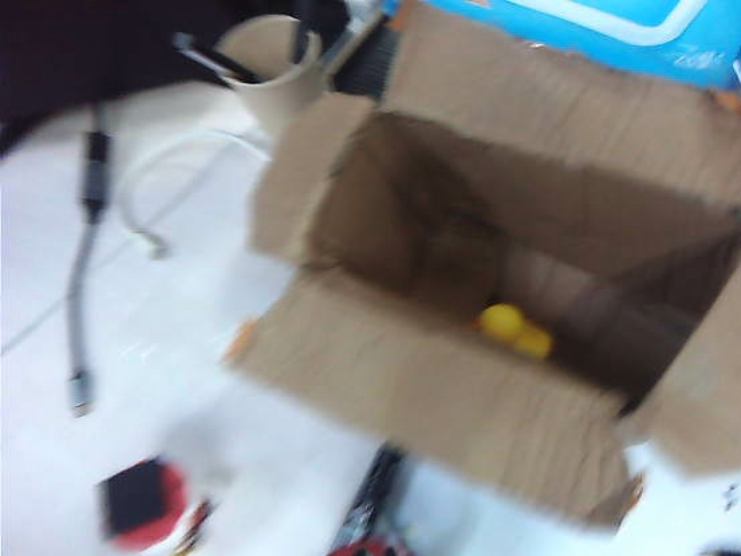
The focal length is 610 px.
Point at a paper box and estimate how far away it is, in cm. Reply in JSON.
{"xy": [550, 181], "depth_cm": 30.3}
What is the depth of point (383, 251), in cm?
38.6
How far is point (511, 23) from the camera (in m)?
0.318
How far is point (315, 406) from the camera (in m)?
0.292
